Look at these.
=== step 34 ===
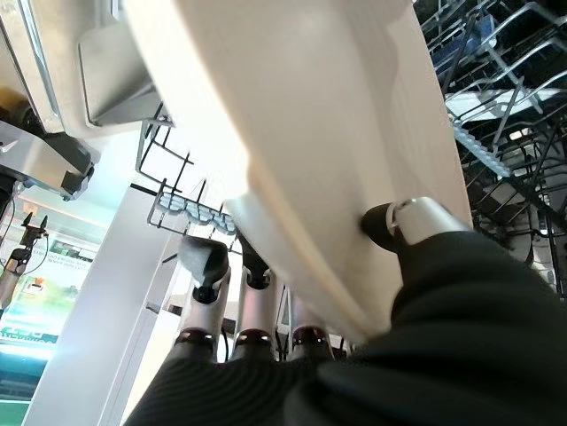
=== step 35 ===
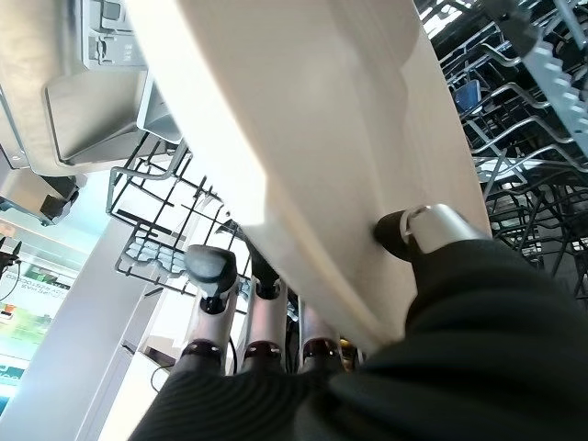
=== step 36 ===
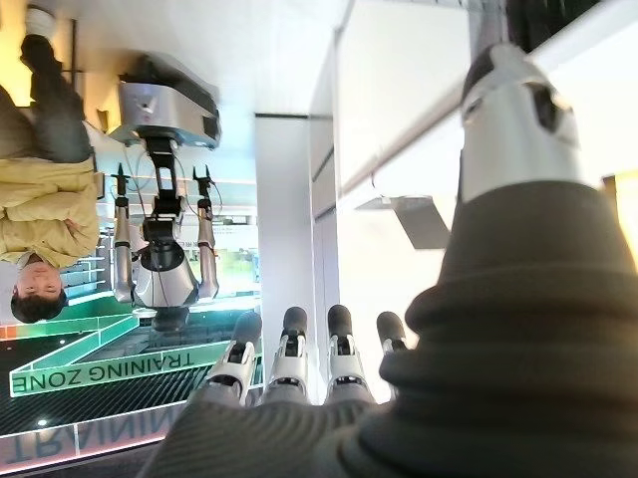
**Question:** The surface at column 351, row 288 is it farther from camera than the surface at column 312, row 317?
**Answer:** no

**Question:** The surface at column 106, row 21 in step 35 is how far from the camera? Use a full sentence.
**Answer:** In camera coordinates, the surface at column 106, row 21 in step 35 has a depth of 22.4cm.

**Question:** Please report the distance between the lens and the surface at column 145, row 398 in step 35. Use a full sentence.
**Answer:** The picture puts the surface at column 145, row 398 in step 35 at a depth of 98.5cm.

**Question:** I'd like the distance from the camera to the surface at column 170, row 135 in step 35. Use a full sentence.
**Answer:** Seen from the camera, the surface at column 170, row 135 in step 35 lies at a depth of 28.7cm.

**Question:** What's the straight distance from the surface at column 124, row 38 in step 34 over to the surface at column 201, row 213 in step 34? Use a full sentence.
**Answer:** Between the surface at column 124, row 38 in step 34 and the surface at column 201, row 213 in step 34, the distance is 21.7cm.

